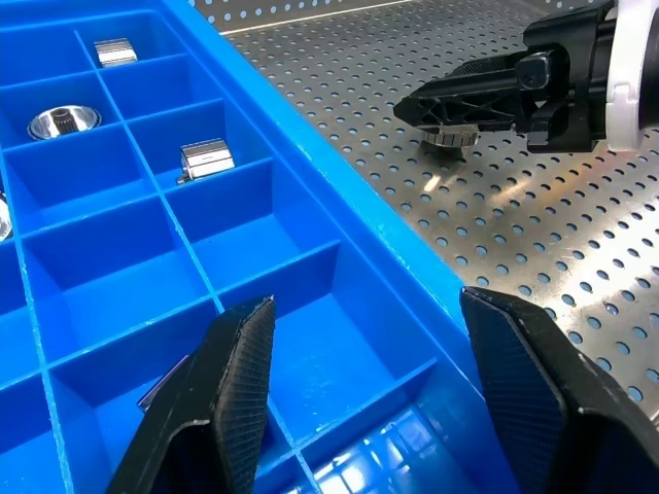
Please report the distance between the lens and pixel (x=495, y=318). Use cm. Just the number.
8.4
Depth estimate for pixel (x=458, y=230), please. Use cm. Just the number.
23.2
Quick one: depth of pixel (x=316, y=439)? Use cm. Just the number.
10.7
